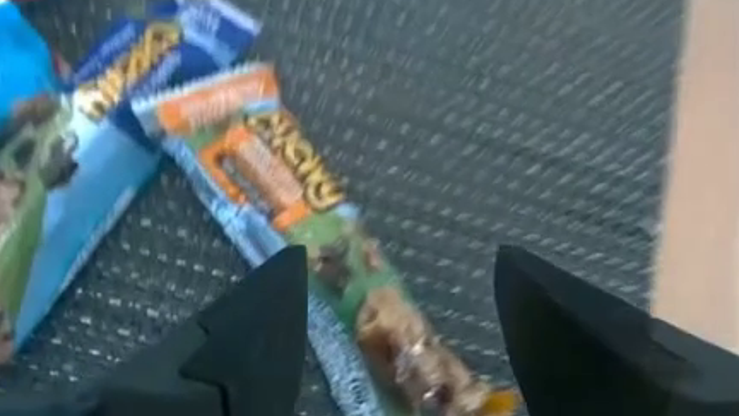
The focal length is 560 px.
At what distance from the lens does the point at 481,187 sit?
0.16m

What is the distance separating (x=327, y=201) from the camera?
0.14 meters

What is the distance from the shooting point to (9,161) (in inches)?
4.93

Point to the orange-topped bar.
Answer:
(317, 249)

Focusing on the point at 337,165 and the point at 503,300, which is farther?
the point at 337,165

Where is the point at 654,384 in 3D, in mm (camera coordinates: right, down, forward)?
(31, 19, 61)

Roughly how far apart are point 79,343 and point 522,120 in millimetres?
140

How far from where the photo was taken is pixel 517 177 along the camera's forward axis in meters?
0.17

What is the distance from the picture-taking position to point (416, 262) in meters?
0.15

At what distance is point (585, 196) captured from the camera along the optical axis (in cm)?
16.9

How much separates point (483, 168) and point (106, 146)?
0.10 metres

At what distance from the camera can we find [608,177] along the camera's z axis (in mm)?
172

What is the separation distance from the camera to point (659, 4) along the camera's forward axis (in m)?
0.19

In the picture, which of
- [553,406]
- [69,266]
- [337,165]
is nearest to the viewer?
[553,406]

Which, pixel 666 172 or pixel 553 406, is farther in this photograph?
pixel 666 172

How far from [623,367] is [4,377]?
138 millimetres

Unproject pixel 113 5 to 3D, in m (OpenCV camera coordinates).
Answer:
(-0.077, -0.060, 0.159)

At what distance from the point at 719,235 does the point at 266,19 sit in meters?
0.15

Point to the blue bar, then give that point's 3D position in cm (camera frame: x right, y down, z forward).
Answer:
(77, 173), at (-7.1, -0.8, 13.0)
